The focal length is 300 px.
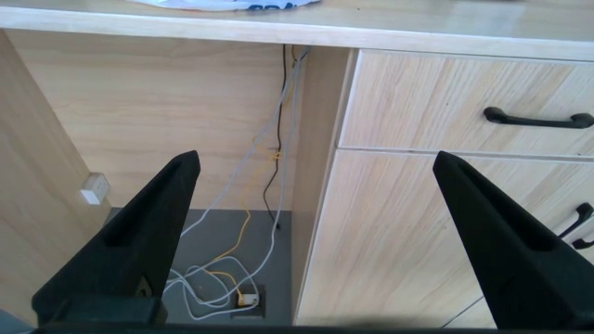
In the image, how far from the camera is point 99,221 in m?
1.174

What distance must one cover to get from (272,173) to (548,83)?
0.919 meters

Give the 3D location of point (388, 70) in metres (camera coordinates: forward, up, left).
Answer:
(0.278, 0.093, -0.080)

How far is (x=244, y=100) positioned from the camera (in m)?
0.920

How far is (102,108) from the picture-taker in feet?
3.071

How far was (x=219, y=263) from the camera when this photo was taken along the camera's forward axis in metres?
1.154

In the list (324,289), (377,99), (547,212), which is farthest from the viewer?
(324,289)

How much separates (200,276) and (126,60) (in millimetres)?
746

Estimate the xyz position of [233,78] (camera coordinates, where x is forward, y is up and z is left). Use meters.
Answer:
(0.867, 0.270, 0.185)

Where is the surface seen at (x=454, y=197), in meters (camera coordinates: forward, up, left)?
(0.119, -0.009, -0.059)

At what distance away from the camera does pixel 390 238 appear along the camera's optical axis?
0.503m

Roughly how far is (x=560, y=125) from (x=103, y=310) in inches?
15.51

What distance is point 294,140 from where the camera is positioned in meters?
1.027

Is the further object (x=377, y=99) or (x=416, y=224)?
(x=416, y=224)

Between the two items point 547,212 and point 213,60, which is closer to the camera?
point 547,212

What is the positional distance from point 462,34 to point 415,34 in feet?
0.142

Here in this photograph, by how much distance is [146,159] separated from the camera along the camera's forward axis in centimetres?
108.9

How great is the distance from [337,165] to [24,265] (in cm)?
97.3

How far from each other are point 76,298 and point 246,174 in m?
1.094

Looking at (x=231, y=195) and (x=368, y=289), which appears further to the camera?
(x=231, y=195)

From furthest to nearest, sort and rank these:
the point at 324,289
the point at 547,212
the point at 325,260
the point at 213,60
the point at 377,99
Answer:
the point at 213,60 > the point at 324,289 > the point at 325,260 > the point at 547,212 > the point at 377,99

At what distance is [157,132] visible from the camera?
1.006 metres

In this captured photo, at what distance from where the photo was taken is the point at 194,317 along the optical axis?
3.413ft
